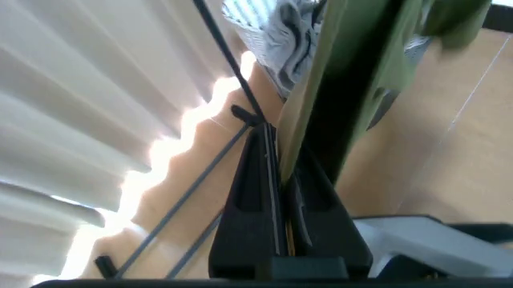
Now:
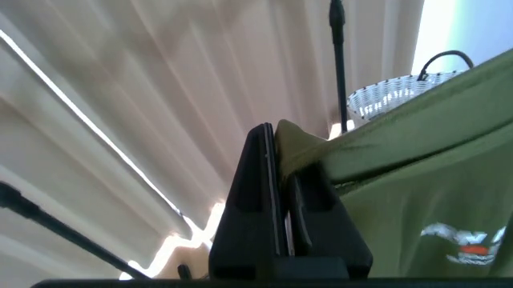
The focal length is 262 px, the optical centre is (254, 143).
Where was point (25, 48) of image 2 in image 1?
out of view
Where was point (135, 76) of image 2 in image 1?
out of view
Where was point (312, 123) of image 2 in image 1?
[211, 56]
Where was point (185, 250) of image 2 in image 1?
[105, 240]
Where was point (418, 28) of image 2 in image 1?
out of view
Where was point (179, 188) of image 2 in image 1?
[56, 172]
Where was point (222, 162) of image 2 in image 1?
[104, 126]
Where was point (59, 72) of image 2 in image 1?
out of view
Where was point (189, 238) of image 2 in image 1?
[102, 225]
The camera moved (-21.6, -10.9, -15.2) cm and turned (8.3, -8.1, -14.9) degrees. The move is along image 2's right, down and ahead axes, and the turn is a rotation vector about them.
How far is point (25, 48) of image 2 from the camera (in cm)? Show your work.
Match in image 1: out of view, so can't triangulate
Depth: about 53.7 cm
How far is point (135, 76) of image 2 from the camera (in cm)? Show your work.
Match in image 1: out of view, so can't triangulate
Depth: about 69.7 cm
